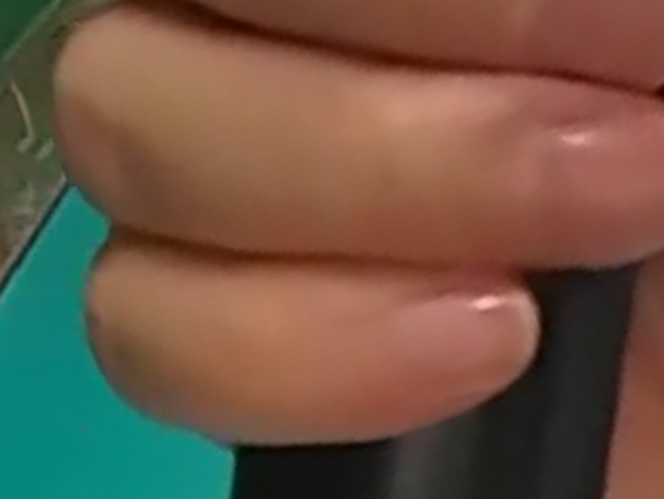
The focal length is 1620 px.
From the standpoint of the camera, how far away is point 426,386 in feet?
0.410

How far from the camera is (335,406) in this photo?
0.413ft

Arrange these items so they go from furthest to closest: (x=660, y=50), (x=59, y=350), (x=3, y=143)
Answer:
(x=3, y=143) → (x=59, y=350) → (x=660, y=50)

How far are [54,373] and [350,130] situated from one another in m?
0.357

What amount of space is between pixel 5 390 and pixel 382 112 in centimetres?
35.4

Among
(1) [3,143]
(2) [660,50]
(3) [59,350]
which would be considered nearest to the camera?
(2) [660,50]

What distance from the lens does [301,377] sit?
12.6cm

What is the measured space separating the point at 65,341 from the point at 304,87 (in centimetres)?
36.3

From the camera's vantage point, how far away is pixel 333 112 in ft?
0.403

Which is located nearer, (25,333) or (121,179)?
(121,179)

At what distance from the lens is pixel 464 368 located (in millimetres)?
124

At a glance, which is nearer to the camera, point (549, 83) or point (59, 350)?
point (549, 83)

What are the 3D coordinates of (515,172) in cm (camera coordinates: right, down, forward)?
(1.4, -0.6, 12.0)

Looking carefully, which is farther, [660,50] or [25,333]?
[25,333]

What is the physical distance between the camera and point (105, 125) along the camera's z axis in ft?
0.432

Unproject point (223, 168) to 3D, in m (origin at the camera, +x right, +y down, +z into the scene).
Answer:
(-0.009, -0.006, 0.127)

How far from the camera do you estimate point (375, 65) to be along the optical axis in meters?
0.122

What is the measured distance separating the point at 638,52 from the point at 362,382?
3.3 centimetres

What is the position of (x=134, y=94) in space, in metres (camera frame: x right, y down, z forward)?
(-0.016, -0.013, 0.131)

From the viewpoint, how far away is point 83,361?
1.544 ft

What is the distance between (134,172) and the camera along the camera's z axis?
0.131 m

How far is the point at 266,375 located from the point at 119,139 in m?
0.023
